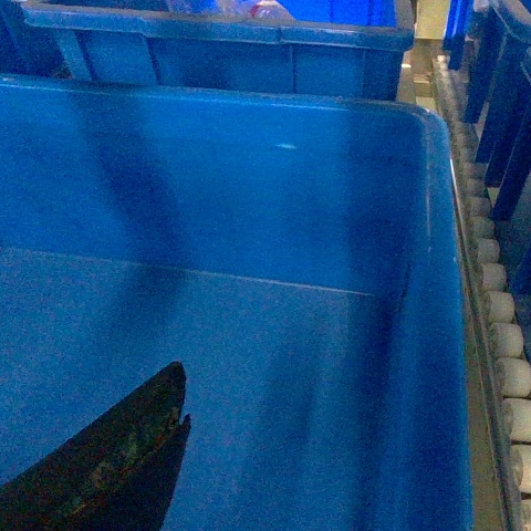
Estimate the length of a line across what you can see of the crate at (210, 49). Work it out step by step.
True size ~ 32.5 cm
Endpoints: (61, 49), (407, 49)
Size in pixels = 407 - 61 = 346 px
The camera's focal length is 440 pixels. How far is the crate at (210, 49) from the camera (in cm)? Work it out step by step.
Depth = focal length * true size / size in pixels = 440 * 32.5 / 346 = 41.3 cm
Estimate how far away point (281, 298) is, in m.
0.355
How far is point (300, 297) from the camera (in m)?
0.356
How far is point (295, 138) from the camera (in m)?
0.267
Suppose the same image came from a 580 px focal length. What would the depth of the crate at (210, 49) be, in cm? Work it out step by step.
Depth = focal length * true size / size in pixels = 580 * 32.5 / 346 = 54.5 cm
